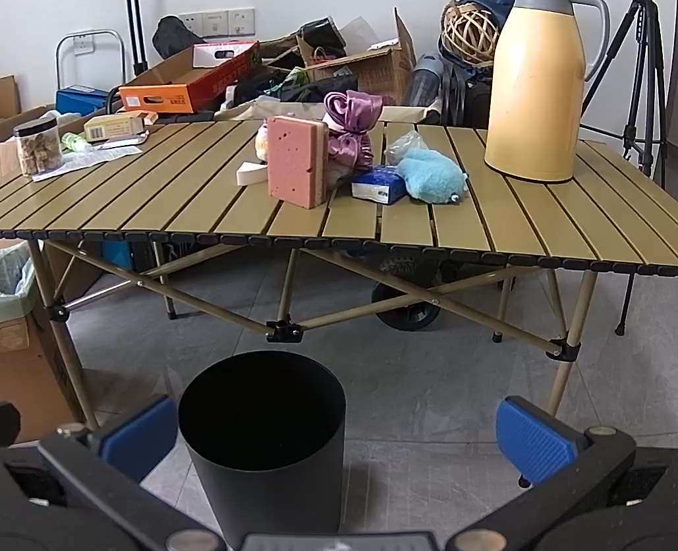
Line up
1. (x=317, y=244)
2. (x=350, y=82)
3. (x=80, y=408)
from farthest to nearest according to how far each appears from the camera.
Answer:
(x=350, y=82) → (x=80, y=408) → (x=317, y=244)

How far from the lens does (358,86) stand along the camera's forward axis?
43.46 inches

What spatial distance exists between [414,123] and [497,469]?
2.299ft

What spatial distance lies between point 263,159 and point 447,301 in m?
0.349

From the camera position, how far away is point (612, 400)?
37.43 inches

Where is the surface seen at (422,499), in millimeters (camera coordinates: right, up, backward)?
(144, -388, -779)

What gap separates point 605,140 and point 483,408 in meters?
0.995

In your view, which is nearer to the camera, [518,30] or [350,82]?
[518,30]

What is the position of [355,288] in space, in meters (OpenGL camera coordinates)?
(0.046, -0.036, -1.365)

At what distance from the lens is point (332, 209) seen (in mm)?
579

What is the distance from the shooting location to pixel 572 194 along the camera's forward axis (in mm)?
640

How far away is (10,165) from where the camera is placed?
1.020 metres

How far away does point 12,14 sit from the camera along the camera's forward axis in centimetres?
139.2

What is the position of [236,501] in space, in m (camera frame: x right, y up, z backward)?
(-0.130, -0.284, -0.562)

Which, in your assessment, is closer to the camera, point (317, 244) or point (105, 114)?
point (317, 244)

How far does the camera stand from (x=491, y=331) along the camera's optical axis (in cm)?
118.3

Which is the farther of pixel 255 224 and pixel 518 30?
pixel 518 30

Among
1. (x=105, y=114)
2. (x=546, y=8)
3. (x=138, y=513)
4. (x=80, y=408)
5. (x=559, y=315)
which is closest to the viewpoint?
(x=138, y=513)

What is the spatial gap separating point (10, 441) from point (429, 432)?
2.787 ft

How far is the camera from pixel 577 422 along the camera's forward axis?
2.970 feet

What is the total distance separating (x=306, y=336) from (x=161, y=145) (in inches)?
22.31

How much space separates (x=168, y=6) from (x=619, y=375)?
172.7cm

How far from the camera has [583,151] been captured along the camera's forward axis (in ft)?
2.758
